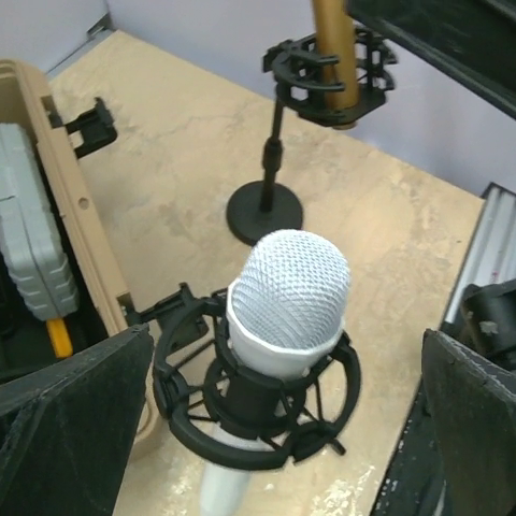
the black shock mount near (258, 414) lateral displacement relative to the gripper (inches) ... left 0.6
remaining stroke from the jaw tips to the microphone near (288, 296) (inches) ... 0.9
